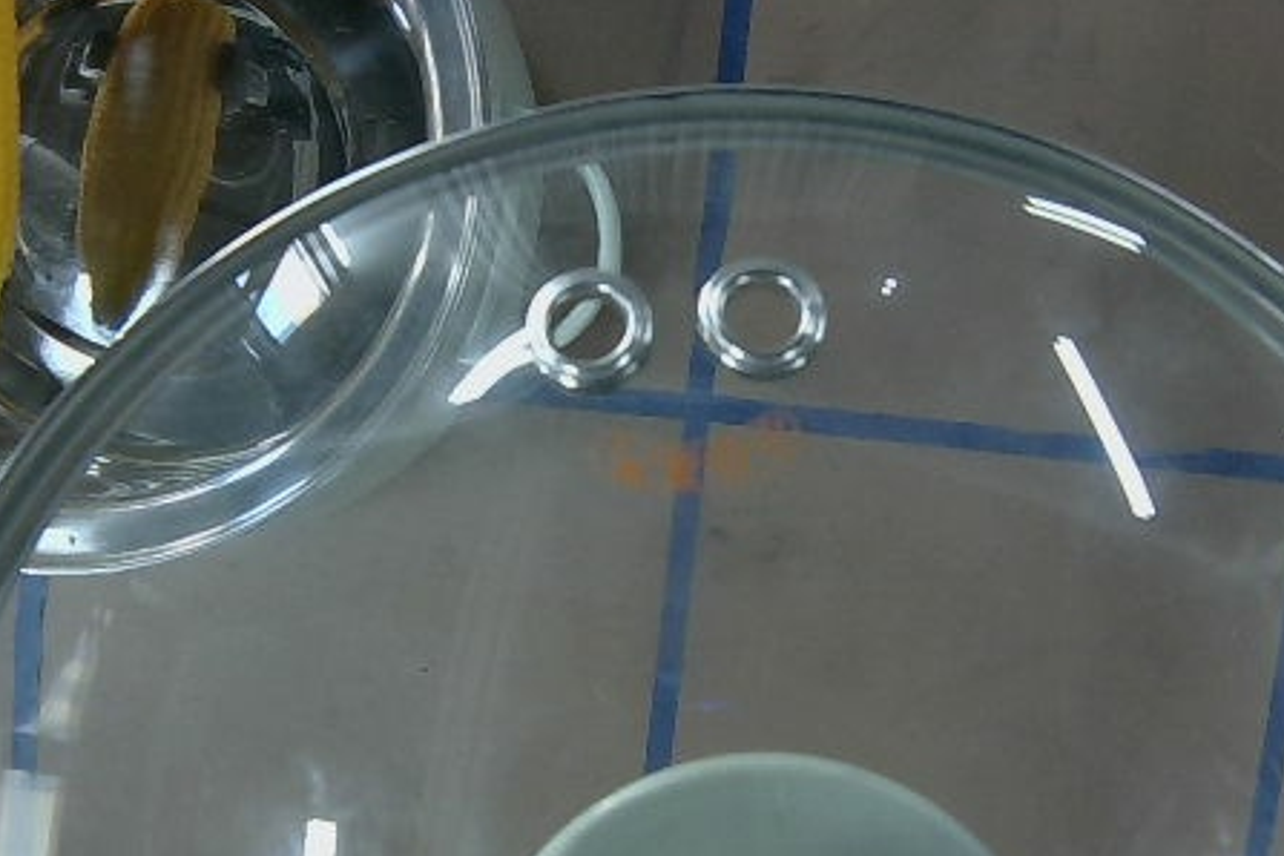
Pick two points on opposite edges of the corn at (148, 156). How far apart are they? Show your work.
Real size ≈ 3.9 cm
Endpoints: (84, 141), (207, 171)
Apparent size = √((207 - 84)² + (171 - 141)²) = 127 px
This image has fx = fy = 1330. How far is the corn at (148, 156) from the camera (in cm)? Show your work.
Depth = focal length · real size / apparent size = 1330 · 3.9 / 127 = 40.8 cm
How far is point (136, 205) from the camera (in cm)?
42.7
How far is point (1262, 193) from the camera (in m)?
0.482
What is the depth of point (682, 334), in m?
0.246
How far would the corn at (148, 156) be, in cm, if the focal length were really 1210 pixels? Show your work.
Depth = focal length · real size / apparent size = 1210 · 3.9 / 127 = 37.2 cm
